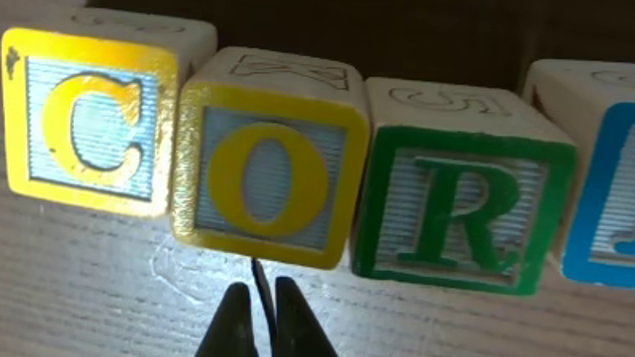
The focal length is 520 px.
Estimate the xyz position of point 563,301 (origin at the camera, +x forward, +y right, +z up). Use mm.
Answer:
(127, 55, -27)

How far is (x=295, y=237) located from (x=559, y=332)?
0.253ft

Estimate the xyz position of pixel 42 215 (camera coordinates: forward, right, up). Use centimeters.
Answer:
(12.3, -6.9, -1.0)

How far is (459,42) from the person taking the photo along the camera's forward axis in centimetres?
10.4

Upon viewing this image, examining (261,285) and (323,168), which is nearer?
(323,168)

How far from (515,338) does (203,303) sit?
0.075 metres

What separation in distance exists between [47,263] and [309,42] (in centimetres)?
8.8

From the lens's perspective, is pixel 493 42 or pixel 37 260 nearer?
pixel 493 42

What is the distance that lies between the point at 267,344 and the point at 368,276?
2.26 inches

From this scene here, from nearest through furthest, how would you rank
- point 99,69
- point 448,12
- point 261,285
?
point 99,69 → point 448,12 → point 261,285

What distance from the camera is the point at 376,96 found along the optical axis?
9.2cm

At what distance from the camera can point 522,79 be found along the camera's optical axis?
10.7cm

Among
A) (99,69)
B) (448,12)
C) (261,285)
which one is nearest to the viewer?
(99,69)

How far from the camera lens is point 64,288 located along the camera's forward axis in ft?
0.432

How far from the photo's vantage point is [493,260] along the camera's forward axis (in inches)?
3.48

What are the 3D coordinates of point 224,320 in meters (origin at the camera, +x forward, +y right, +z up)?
(0.078, -0.014, -0.021)

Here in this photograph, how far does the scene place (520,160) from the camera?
0.081 meters

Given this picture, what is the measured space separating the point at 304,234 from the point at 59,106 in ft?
0.150

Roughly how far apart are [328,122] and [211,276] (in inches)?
2.55

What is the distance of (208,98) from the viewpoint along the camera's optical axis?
0.078 meters

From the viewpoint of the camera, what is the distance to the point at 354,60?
4.17 inches

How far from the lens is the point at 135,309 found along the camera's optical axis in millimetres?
133

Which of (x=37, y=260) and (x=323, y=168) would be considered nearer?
(x=323, y=168)
